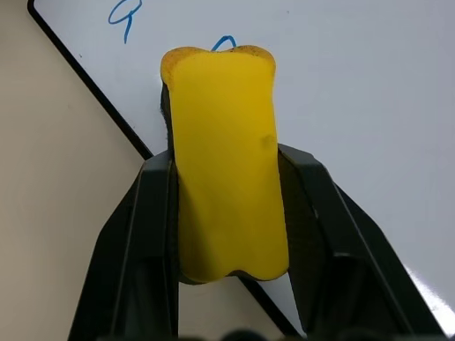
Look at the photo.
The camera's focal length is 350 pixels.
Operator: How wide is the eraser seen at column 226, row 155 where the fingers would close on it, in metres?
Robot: 0.026 metres.
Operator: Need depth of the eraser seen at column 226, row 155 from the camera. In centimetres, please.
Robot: 8.8 centimetres.
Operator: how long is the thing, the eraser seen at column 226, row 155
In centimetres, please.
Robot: 6.0 centimetres.
